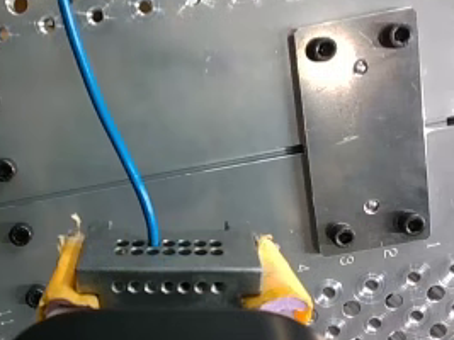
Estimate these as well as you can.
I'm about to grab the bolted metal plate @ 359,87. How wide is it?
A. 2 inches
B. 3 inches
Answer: A
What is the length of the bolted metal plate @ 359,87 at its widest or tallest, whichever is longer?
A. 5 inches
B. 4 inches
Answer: B
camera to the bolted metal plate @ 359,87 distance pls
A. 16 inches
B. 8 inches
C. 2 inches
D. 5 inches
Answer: B
